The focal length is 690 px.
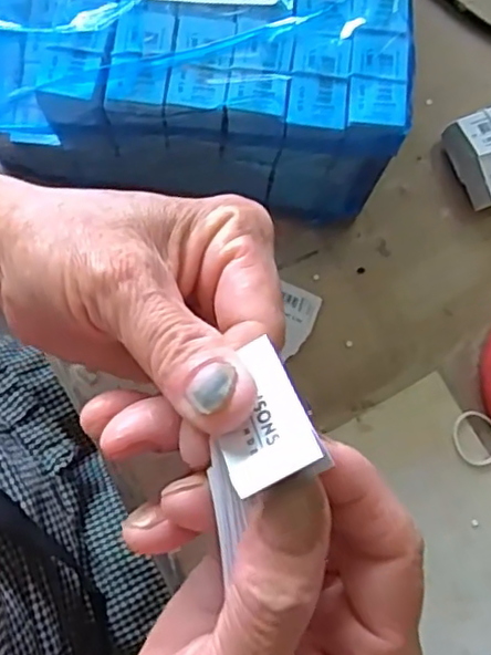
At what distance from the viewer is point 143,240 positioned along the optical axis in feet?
0.630

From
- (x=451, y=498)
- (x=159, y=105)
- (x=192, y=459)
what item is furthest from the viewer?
(x=451, y=498)

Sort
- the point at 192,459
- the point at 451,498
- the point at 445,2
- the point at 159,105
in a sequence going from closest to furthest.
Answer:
the point at 192,459, the point at 159,105, the point at 451,498, the point at 445,2

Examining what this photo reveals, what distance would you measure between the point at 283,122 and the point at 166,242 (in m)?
0.085

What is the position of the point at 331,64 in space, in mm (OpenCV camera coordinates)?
(32, -99, 258)

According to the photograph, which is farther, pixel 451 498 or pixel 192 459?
pixel 451 498

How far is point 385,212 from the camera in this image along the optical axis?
32.8 centimetres

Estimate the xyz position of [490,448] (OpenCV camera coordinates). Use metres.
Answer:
(0.108, 0.053, 0.308)

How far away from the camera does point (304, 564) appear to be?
16.1cm

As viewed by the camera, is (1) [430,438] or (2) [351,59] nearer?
(2) [351,59]

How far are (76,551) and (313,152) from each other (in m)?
0.270

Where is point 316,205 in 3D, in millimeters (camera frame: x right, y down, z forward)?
(33, -56, 315)

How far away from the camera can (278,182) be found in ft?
0.977

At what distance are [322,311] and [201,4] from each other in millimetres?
138

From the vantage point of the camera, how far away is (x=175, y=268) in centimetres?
19.7

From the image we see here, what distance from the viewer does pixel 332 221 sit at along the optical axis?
323 millimetres

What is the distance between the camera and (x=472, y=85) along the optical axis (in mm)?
343

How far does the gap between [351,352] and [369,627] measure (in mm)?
155

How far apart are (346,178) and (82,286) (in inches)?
5.72

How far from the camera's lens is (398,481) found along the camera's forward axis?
0.993 feet

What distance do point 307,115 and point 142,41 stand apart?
0.069 m

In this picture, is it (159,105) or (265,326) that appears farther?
(159,105)

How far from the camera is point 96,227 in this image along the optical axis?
0.194 m
